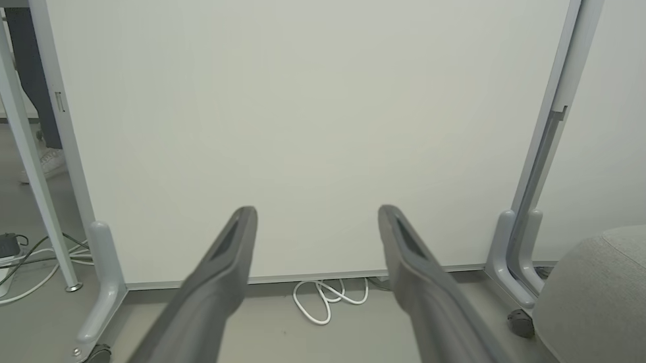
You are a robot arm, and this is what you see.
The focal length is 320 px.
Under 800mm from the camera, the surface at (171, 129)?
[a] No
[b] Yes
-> [b] Yes
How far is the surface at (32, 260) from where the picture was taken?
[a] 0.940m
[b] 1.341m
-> [a] 0.940m
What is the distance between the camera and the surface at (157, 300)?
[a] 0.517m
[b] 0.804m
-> [b] 0.804m
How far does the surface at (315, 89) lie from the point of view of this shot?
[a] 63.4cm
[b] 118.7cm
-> [a] 63.4cm
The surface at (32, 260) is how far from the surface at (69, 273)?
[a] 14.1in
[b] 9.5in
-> [b] 9.5in
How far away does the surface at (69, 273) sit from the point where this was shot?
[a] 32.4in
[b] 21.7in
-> [a] 32.4in
